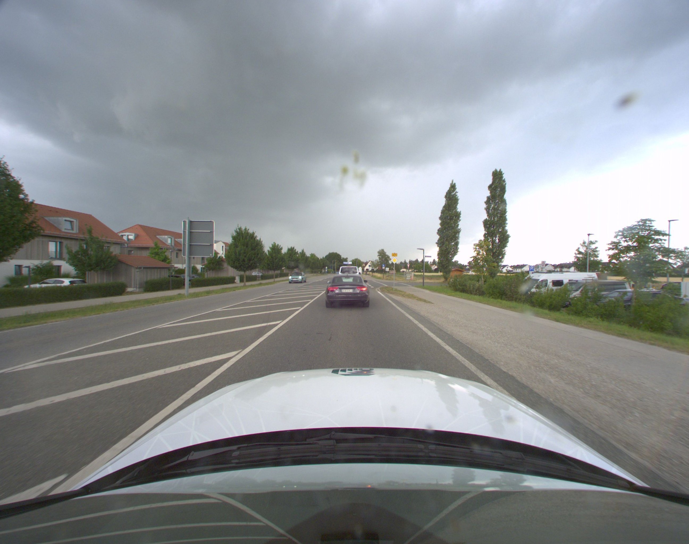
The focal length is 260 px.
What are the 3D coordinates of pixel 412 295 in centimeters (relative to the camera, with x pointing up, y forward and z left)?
(-163, 1702, -416)

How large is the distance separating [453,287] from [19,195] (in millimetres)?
27496

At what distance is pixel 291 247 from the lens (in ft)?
186

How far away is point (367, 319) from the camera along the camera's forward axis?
315 inches

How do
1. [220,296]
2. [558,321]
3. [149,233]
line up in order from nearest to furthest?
[558,321]
[220,296]
[149,233]

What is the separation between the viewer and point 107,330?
274 inches

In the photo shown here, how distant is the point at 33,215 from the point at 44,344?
8.30m

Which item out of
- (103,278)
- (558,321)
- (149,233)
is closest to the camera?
(558,321)

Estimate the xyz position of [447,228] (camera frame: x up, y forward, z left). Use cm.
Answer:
(638, 3961, -1507)

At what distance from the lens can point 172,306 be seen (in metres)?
11.7

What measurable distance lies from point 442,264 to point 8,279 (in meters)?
51.3

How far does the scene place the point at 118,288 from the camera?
21.6 meters

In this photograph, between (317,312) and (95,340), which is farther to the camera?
(317,312)

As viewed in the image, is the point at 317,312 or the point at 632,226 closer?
the point at 317,312

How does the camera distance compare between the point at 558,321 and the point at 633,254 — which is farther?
the point at 633,254

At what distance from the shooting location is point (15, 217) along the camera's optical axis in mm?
9720

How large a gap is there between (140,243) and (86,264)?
2666 centimetres

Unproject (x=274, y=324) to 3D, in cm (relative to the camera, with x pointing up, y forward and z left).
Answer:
(-154, 750, 218)

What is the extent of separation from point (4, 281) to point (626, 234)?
162 feet

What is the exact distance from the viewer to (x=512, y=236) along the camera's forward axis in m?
38.6

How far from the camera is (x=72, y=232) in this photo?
3261 cm

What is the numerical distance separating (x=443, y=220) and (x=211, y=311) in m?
37.7

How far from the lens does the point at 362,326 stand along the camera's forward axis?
7.10m
